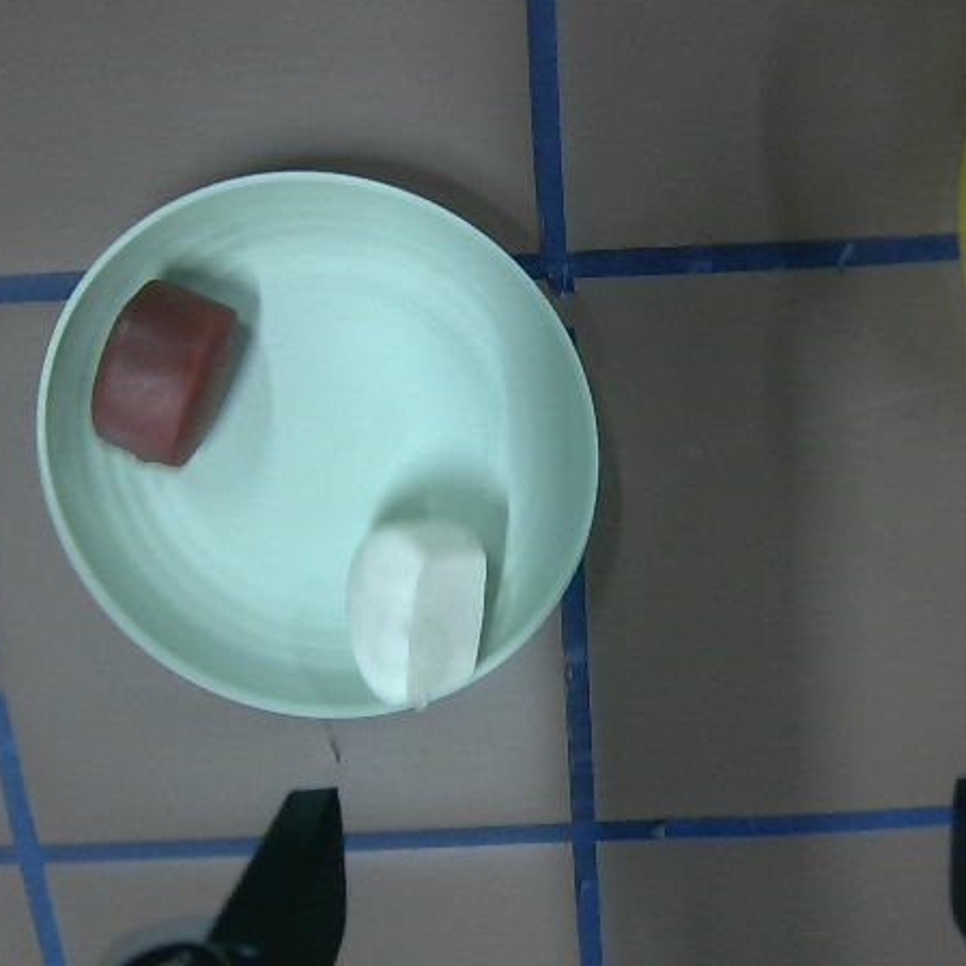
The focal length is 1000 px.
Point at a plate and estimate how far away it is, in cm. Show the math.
Position in the image: (412, 384)
Opposite edges: (61, 537), (573, 347)
Size in the image = √((573 − 61)² + (537 − 347)²) = 546 px
Physical size ≈ 19.9 cm
Depth = focal length × physical size ÷ size in the image = 1000 × 19.9 ÷ 546 = 36.4 cm
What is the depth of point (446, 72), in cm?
34.9
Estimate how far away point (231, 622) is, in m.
0.393
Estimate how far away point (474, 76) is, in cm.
34.9
